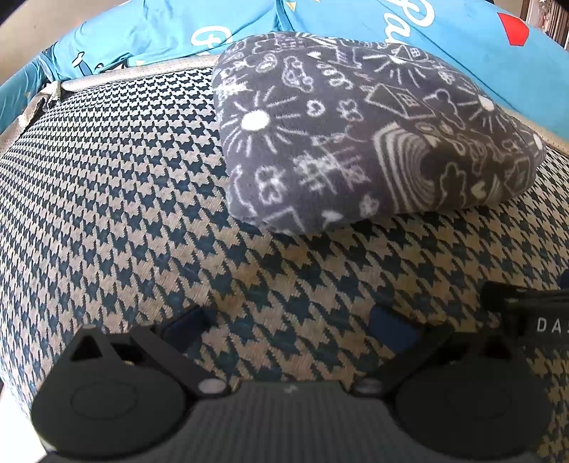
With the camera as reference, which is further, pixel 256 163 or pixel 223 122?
pixel 223 122

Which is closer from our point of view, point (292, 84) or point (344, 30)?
point (292, 84)

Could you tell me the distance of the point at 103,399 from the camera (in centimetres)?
4.4

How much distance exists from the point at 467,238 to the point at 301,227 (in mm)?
132

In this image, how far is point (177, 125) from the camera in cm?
24.2

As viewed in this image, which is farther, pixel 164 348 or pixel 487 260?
pixel 487 260

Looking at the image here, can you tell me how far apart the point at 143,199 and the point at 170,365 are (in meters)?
0.17

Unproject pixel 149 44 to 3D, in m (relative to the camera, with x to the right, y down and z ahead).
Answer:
(-0.256, -0.364, 0.325)

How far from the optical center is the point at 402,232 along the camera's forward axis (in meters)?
0.17

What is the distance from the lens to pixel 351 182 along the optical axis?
11.2cm

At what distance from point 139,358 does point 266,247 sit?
0.345ft

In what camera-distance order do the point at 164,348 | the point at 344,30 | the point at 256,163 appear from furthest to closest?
1. the point at 344,30
2. the point at 256,163
3. the point at 164,348

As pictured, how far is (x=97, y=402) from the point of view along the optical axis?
1.66 inches

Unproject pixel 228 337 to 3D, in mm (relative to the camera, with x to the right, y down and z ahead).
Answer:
(-34, 51, 138)

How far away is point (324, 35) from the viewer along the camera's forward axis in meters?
0.28

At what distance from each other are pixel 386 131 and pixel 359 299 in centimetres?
9.7

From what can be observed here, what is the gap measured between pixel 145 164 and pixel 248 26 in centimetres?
26.7

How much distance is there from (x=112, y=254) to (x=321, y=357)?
0.17 meters

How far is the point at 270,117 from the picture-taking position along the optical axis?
13.5cm

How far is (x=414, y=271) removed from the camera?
0.15 meters

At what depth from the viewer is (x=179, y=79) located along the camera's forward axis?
307mm

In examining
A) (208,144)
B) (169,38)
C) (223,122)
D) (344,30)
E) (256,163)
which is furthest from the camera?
(169,38)

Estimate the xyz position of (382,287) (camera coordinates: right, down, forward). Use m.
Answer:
(0.056, 0.025, 0.152)
